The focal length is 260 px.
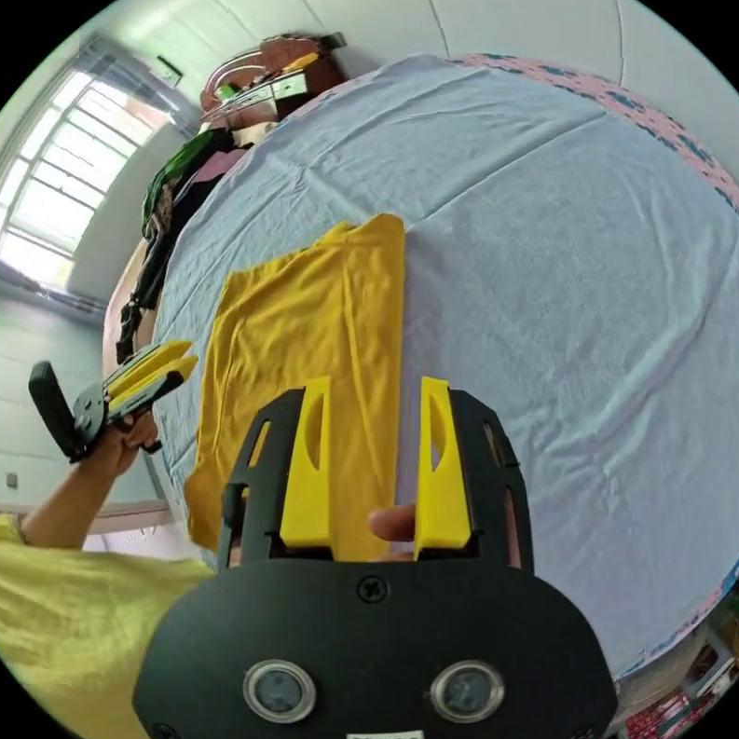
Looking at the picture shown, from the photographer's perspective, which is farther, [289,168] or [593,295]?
[289,168]

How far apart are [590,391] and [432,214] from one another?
0.865ft

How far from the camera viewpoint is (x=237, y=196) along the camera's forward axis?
1.657ft

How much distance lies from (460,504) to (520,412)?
7.08 inches

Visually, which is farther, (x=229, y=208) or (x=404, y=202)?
(x=229, y=208)

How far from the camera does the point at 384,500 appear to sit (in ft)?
0.724

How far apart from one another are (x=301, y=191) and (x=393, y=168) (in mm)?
171

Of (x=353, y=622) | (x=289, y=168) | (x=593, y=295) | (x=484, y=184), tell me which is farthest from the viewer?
(x=289, y=168)

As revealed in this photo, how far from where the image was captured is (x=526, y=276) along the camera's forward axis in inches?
9.04

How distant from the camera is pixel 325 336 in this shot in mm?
283

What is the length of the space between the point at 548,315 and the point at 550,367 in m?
0.052

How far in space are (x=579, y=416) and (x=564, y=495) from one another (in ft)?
0.237

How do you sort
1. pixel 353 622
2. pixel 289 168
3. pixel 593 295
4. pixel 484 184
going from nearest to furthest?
pixel 353 622 < pixel 593 295 < pixel 484 184 < pixel 289 168

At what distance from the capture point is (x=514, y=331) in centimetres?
22.3

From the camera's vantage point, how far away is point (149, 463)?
173.6 cm

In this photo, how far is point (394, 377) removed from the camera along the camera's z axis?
245 millimetres

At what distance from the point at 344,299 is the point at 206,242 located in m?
0.475

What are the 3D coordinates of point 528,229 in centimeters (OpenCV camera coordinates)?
(17.6, -16.1, 23.8)

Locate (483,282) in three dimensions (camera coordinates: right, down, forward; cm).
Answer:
(11.6, -9.1, 24.6)

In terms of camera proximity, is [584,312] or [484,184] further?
[484,184]

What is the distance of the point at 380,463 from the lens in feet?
0.752

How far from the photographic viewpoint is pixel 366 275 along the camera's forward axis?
10.56 inches

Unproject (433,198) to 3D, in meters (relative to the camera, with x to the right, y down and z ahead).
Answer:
(0.081, -0.222, 0.293)
